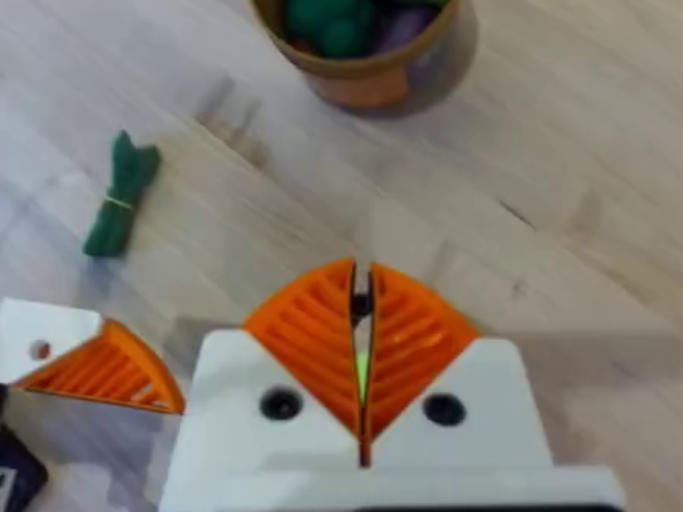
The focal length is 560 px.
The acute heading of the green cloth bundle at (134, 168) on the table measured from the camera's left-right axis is 71°.
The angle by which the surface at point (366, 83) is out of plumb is 2°.
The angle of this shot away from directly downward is 13°.
